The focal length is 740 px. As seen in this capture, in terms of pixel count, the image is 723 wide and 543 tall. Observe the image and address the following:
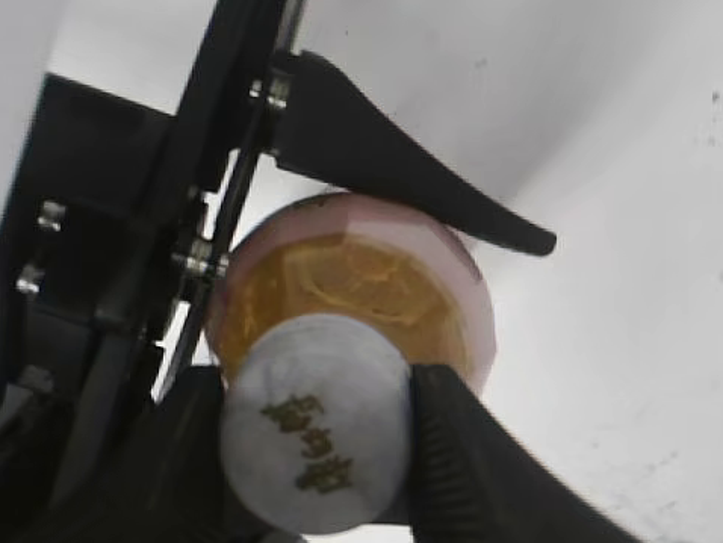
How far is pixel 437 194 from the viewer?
0.554 feet

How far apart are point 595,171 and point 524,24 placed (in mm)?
66

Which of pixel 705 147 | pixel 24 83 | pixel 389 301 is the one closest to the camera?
pixel 24 83

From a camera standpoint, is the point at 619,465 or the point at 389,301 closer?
the point at 389,301

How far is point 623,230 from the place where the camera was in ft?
1.02

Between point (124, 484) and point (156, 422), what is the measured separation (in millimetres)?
14

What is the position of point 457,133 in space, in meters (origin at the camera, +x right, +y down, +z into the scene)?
(0.040, -0.058, 0.312)

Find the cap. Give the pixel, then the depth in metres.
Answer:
(316, 422), 0.105 metres

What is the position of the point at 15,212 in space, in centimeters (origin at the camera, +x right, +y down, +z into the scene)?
(-6.9, -1.2, 14.6)

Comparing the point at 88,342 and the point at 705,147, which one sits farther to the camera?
the point at 705,147

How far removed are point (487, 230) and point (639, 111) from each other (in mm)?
157

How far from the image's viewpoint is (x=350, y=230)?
0.15 m

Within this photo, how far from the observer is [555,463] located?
335mm

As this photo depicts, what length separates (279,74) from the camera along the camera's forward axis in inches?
6.23

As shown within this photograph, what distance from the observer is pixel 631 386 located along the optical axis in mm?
325

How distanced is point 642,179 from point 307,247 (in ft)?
0.66

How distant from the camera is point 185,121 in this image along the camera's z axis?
153mm

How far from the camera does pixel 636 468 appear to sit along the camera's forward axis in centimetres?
33.1
